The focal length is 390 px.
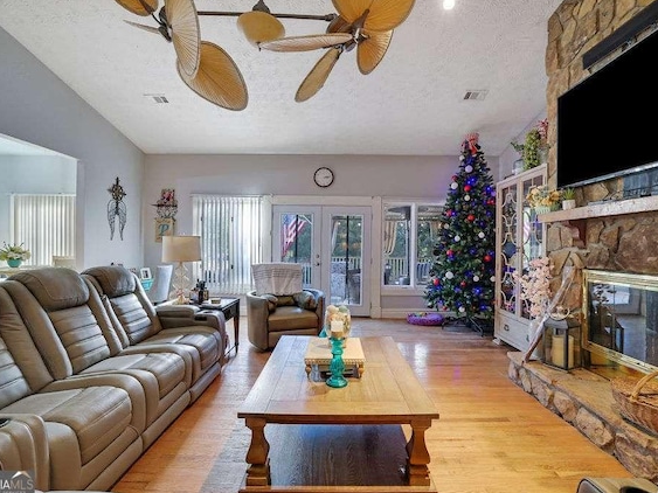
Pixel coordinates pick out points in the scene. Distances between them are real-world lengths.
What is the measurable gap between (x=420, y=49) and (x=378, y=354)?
317 cm

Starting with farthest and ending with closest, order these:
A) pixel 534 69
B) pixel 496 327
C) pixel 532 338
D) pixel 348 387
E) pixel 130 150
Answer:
pixel 130 150 > pixel 496 327 > pixel 534 69 > pixel 532 338 > pixel 348 387

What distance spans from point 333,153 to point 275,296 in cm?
281

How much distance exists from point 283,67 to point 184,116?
1.86 metres

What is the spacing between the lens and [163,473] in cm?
220

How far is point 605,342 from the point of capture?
3063 millimetres

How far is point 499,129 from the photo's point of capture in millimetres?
5720

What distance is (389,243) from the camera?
266 inches

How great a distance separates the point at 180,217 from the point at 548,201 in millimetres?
5618

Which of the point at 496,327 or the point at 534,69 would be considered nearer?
the point at 534,69

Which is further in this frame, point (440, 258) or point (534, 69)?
point (440, 258)

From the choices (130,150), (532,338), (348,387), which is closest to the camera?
(348,387)

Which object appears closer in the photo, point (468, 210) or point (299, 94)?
point (299, 94)

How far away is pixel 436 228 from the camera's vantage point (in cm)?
668

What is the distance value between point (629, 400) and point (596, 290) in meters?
1.17

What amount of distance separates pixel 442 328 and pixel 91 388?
190 inches

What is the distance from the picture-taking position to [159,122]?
569 centimetres

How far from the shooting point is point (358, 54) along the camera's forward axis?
2244 mm

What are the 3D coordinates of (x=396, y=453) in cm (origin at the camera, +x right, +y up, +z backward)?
(41, -123, -233)

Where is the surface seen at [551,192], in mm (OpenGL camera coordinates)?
(2038, 499, -3565)

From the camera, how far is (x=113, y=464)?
2027 millimetres

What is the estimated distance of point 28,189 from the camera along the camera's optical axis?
763 cm

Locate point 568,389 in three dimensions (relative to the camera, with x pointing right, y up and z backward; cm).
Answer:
(173, -103, -281)
